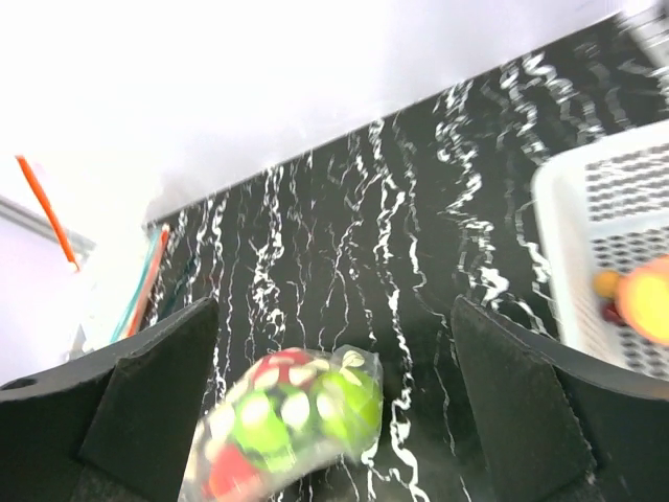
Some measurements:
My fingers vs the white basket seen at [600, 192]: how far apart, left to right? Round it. 26 cm right.
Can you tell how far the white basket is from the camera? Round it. 40 cm.
